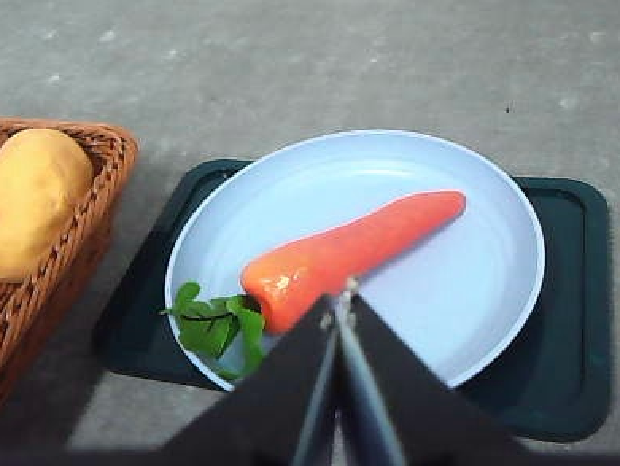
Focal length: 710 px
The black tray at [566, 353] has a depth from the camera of 34.2cm.
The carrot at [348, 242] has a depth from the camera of 37.2cm.
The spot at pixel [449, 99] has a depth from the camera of 50.0cm.
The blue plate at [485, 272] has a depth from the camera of 37.9cm.
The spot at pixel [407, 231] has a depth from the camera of 38.6cm.
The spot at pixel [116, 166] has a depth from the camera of 41.1cm.
